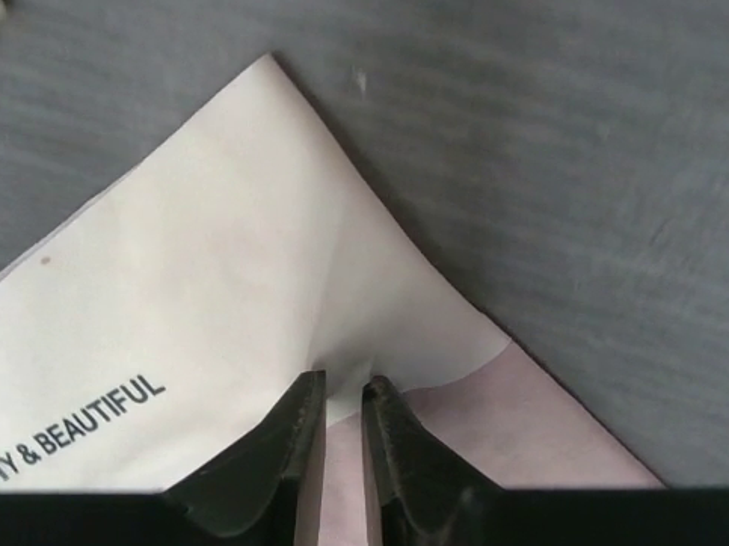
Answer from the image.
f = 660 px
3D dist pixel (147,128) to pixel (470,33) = 2.6 inches
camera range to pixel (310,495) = 4.4 inches
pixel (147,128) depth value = 5.3 inches
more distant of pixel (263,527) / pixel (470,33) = Pixel (470,33)
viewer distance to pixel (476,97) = 4.7 inches
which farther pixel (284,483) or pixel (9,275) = Pixel (9,275)
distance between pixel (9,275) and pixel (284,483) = 4.3 inches
